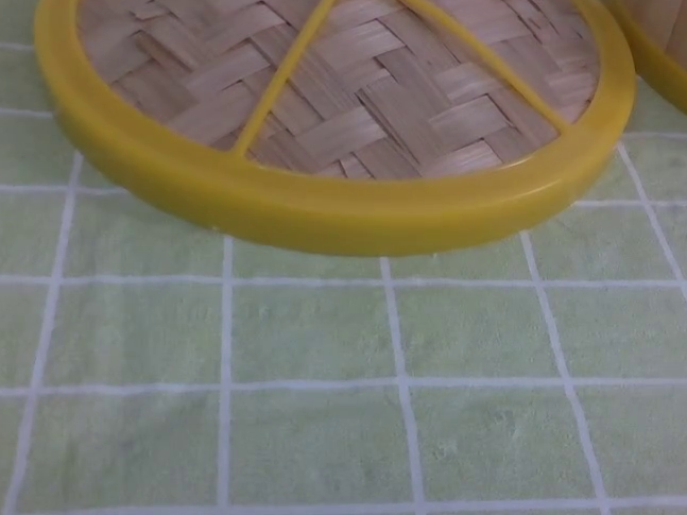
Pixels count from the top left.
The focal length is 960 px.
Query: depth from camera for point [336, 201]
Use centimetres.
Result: Roughly 29.1 centimetres.
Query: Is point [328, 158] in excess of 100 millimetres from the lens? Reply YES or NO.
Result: YES
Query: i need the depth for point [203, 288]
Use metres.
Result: The camera is 0.284 metres from point [203, 288].
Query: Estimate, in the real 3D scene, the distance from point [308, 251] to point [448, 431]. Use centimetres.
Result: I get 7.5 centimetres.
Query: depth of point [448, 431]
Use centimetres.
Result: 25.6 centimetres from the camera.
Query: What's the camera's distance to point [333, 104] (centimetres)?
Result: 31.2 centimetres or so.
